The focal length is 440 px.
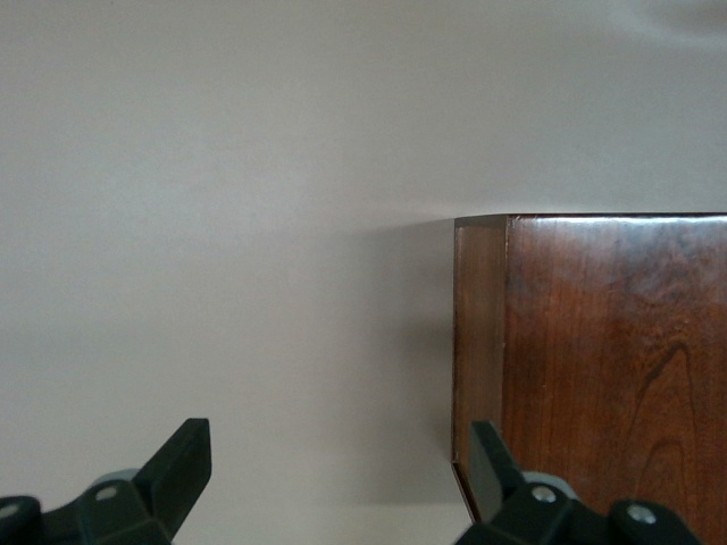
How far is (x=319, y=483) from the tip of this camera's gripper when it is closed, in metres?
0.519

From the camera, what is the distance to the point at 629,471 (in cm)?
39.6

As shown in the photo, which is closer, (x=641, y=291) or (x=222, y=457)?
(x=641, y=291)

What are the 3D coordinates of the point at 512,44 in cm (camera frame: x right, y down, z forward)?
(18.9, -30.2, 56.7)

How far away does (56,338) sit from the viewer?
1.966ft

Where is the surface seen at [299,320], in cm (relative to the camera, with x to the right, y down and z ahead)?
(-9.2, 5.9, 60.1)

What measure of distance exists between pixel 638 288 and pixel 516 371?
128 millimetres

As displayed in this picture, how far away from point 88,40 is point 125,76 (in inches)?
2.50

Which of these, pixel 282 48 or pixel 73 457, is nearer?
pixel 282 48

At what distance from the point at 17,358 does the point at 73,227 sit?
199 millimetres

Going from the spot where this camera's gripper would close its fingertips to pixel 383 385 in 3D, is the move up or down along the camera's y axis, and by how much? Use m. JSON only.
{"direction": "down", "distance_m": 0.088}

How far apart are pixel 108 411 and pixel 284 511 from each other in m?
0.286

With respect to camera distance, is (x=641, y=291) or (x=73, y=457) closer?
(x=641, y=291)

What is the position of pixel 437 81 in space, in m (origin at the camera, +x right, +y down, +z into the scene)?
(0.092, -0.256, 0.571)

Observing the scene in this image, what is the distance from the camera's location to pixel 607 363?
1.263ft

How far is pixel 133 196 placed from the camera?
1.907ft

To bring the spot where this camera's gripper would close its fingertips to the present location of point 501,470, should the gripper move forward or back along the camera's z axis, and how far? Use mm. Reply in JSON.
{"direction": "back", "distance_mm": 46}

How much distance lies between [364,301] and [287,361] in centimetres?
13.4

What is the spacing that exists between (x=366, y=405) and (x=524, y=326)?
0.994 feet

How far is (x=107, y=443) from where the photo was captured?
615 mm

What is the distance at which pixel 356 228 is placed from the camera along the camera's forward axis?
0.589 metres

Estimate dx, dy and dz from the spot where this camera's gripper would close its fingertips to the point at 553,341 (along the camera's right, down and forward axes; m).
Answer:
(0.173, -0.007, 0.218)

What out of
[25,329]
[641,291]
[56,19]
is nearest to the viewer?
[641,291]

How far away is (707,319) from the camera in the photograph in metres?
0.381

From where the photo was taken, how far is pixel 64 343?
1.969 feet

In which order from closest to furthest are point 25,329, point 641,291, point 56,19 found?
point 641,291 → point 56,19 → point 25,329

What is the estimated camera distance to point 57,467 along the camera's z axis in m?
0.618
